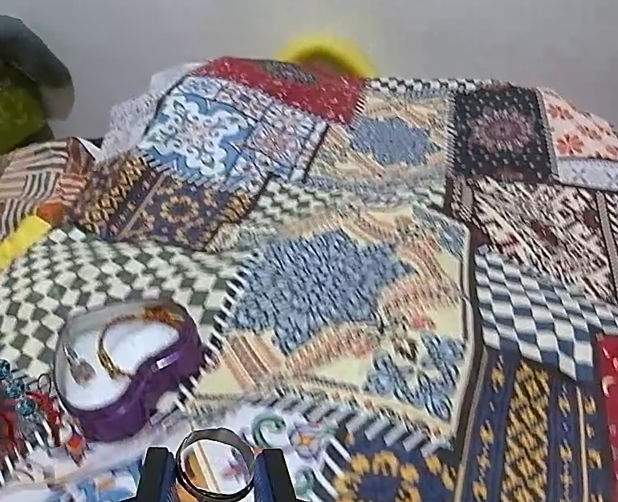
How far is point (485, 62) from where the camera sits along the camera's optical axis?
4.135 ft

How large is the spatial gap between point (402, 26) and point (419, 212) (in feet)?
3.44

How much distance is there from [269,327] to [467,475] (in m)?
0.16

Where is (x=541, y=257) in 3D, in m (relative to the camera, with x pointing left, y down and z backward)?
(-0.214, -0.003, -0.422)

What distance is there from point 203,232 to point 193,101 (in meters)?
0.23

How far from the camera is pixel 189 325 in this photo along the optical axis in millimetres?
306

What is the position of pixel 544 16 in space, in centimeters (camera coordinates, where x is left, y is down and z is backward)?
(-65.7, -64.9, -112.7)

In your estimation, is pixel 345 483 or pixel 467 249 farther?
pixel 467 249

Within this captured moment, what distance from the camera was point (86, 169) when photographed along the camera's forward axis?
0.98 meters

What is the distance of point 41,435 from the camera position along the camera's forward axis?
0.27 m

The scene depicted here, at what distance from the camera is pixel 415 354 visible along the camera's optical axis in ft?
0.88

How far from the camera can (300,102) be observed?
2.324ft

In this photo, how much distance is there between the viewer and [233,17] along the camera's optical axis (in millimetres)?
1347

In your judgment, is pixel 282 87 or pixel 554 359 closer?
pixel 554 359

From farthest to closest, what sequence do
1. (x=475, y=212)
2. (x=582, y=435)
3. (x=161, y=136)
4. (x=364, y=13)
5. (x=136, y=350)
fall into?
(x=364, y=13) → (x=161, y=136) → (x=475, y=212) → (x=136, y=350) → (x=582, y=435)

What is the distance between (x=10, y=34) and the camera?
4.231 feet

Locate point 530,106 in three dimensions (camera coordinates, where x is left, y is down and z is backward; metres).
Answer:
(-0.334, -0.223, -0.666)

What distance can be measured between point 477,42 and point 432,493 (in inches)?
51.46

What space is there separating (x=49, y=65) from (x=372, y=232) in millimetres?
1520

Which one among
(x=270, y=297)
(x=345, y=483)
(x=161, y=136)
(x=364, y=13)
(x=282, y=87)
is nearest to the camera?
(x=345, y=483)

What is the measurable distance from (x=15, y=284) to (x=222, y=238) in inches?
7.92

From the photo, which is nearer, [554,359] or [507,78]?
[554,359]

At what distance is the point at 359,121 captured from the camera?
709 mm
